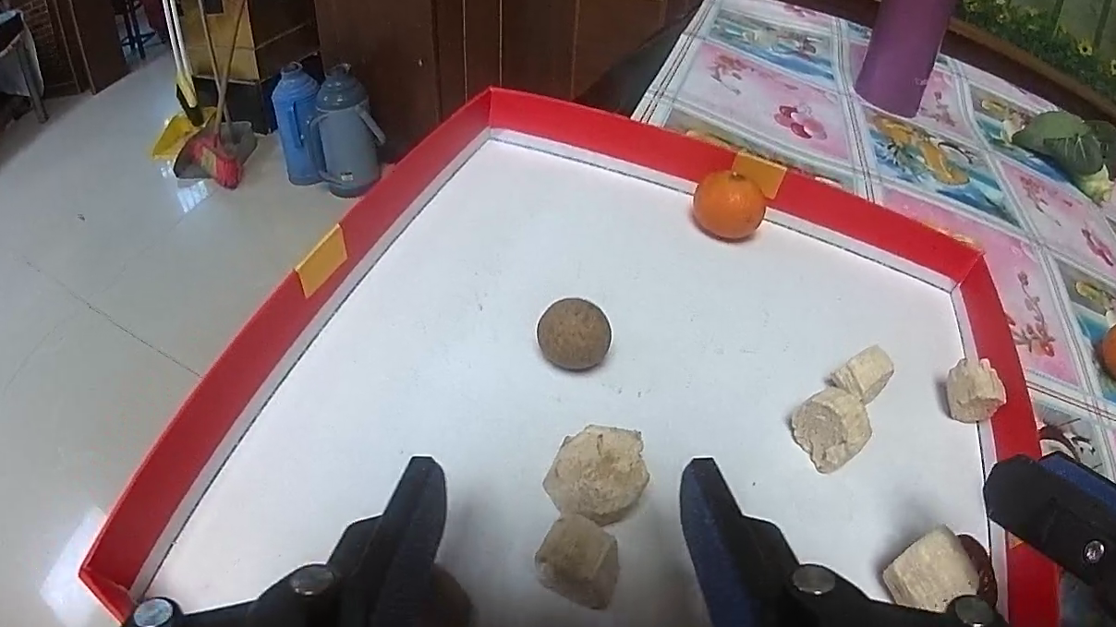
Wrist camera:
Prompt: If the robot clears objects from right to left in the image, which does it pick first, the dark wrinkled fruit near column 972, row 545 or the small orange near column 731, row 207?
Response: the dark wrinkled fruit

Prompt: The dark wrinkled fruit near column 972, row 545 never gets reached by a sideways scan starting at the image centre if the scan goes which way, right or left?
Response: left

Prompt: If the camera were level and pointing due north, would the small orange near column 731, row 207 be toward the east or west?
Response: east

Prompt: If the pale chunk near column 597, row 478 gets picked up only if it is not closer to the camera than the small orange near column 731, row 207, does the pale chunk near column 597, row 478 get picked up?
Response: no

